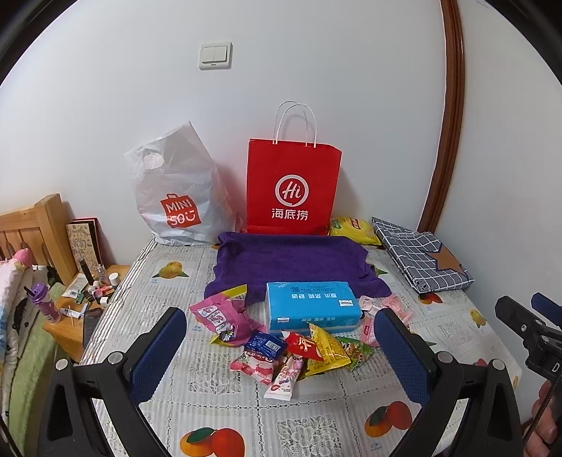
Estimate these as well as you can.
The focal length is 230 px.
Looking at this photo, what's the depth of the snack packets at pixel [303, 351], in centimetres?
27.7 centimetres

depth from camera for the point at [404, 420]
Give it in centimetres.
19.9 centimetres

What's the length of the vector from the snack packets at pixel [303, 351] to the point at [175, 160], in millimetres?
435 millimetres

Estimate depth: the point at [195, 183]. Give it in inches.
19.0 inches

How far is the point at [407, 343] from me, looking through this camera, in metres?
0.071 metres

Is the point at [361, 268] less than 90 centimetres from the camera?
Yes

